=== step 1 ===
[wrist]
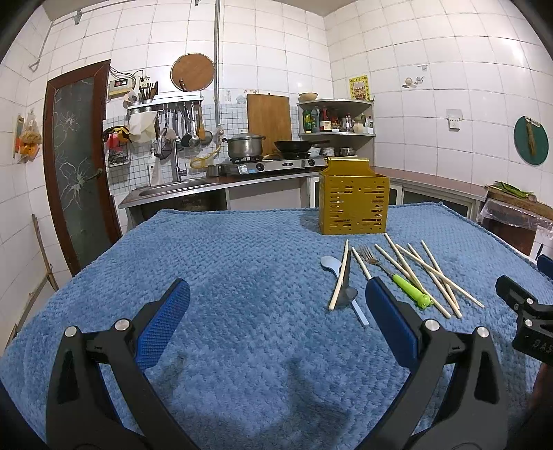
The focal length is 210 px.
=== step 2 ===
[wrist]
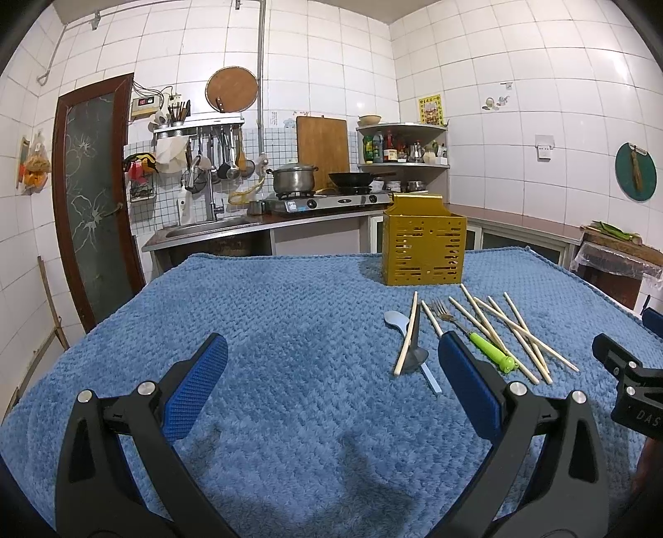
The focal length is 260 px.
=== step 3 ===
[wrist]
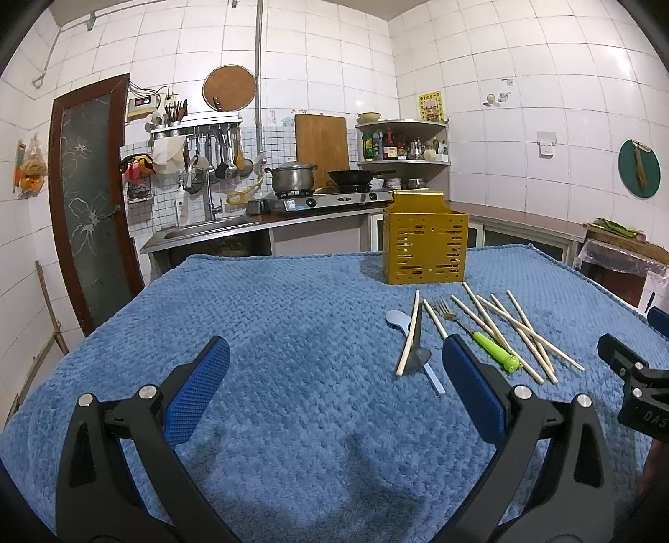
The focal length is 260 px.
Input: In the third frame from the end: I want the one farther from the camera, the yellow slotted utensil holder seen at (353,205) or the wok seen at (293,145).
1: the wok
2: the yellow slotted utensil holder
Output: 1
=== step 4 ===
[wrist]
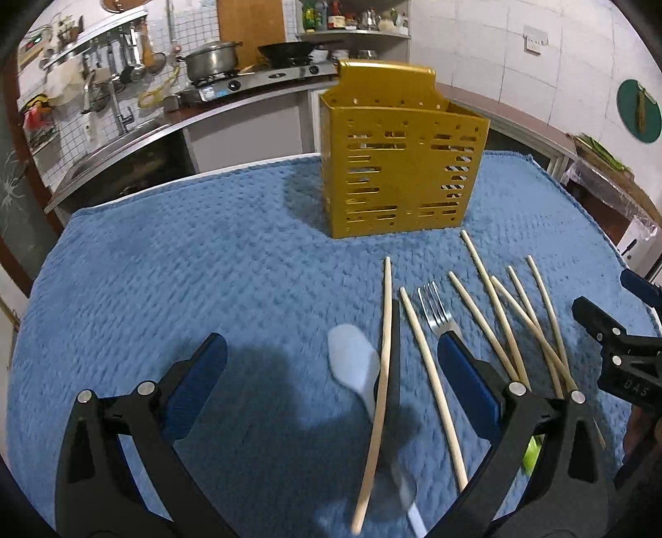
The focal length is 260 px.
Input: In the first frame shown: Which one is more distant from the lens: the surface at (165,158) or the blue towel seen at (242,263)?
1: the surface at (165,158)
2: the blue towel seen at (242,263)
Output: 1
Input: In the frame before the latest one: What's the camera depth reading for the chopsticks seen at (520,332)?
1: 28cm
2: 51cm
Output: 1
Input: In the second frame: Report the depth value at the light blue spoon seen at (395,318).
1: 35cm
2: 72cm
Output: 1
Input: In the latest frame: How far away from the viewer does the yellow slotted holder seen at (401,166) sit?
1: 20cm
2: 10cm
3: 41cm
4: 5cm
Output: 1
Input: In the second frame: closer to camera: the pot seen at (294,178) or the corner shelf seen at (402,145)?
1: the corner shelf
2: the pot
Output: 2
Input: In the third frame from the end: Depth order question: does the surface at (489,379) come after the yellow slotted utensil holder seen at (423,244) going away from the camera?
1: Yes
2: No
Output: 2
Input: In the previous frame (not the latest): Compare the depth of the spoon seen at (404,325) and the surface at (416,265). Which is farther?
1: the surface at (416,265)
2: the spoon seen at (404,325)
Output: 1
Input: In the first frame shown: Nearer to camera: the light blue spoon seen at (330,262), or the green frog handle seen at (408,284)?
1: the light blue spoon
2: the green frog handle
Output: 2
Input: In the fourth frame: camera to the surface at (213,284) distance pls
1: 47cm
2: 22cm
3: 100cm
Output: 2
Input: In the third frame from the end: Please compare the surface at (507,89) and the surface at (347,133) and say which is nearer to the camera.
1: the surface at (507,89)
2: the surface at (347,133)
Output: 1
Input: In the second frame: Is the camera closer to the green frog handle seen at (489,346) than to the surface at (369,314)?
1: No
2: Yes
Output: 2
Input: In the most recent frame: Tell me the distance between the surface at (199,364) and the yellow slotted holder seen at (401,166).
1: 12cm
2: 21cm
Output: 2
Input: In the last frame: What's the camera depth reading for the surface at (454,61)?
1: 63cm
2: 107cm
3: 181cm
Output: 2
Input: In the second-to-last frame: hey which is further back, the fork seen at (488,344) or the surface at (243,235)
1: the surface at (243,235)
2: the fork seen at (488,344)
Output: 1
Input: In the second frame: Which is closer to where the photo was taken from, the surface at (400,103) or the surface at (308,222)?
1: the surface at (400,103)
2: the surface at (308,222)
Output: 2
